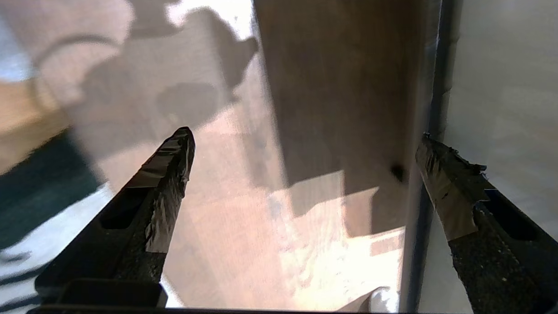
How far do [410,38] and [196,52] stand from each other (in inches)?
11.37

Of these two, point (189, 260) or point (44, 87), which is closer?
point (44, 87)

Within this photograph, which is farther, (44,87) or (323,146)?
(323,146)

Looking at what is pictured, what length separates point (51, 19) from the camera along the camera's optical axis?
323 millimetres

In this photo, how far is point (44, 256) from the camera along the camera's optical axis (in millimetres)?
475

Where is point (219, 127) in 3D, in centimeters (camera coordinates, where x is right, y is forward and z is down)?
(-8.5, 42.3, -4.3)

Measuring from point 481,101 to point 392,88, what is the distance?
14.8cm

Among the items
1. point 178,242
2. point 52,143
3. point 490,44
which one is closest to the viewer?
point 490,44

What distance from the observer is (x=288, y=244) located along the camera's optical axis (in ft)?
1.887

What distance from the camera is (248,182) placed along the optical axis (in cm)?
48.1

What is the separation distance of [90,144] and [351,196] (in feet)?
1.393

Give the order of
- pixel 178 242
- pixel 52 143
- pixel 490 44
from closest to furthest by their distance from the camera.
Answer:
pixel 490 44 < pixel 52 143 < pixel 178 242

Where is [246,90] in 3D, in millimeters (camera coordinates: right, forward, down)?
(-45, 403, -91)

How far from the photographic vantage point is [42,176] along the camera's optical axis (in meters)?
0.409

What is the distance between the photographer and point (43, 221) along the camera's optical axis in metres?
0.443

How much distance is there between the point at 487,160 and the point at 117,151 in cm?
46.2

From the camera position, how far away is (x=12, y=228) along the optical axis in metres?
0.439

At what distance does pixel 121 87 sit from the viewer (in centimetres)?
37.1

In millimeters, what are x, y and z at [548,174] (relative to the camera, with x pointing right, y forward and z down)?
(225, 240, 15)

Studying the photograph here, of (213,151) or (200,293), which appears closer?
(213,151)

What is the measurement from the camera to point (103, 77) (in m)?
0.361

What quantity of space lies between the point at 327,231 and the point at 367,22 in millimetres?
376

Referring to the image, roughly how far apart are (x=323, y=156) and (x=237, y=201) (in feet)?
0.535
